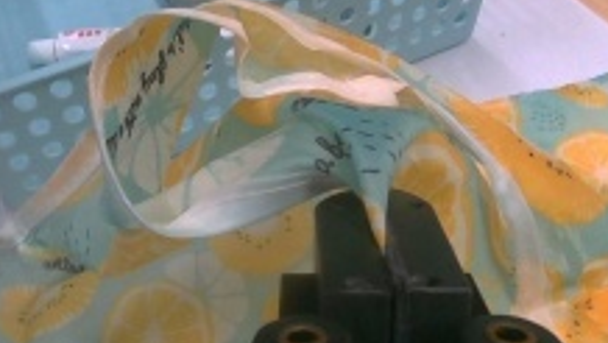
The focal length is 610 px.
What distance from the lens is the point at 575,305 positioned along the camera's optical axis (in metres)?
0.23

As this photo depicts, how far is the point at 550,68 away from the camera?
1.128 feet

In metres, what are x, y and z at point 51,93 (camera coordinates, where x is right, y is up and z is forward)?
(-0.100, 0.031, 0.244)

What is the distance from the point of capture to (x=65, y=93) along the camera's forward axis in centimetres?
24.8

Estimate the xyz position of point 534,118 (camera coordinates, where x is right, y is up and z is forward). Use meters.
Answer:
(0.118, 0.027, 0.309)

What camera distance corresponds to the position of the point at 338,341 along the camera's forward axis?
70 millimetres

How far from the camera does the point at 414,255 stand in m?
0.09

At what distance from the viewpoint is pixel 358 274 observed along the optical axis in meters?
0.08

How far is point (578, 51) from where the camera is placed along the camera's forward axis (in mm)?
352

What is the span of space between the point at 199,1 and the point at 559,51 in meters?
0.21

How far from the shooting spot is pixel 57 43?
33.9 cm
